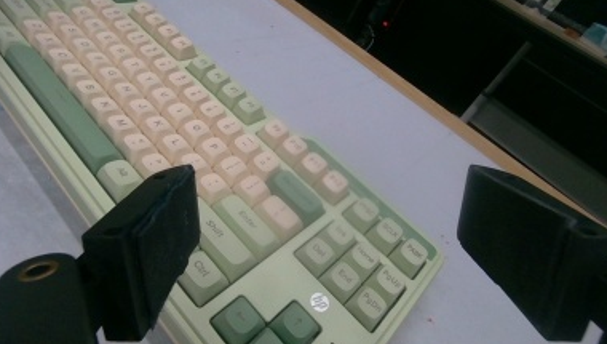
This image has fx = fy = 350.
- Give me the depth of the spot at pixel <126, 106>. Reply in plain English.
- The spot at pixel <126, 106> sits 221 mm from the camera.
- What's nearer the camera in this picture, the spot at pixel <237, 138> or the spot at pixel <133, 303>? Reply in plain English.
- Of the spot at pixel <237, 138> and the spot at pixel <133, 303>, the lower depth value goes to the spot at pixel <133, 303>.
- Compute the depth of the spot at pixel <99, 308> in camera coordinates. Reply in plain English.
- In this image, the depth of the spot at pixel <99, 308> is roughly 65 mm.
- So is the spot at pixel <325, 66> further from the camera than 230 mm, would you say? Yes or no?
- yes
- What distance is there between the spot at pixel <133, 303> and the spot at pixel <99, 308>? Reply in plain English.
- The distance from the spot at pixel <133, 303> to the spot at pixel <99, 308> is 7 mm.
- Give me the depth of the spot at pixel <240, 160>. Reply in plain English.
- The estimated depth of the spot at pixel <240, 160> from the camera is 218 mm.
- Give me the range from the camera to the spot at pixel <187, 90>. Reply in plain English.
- Relative to the camera, the spot at pixel <187, 90> sits at a depth of 245 mm.
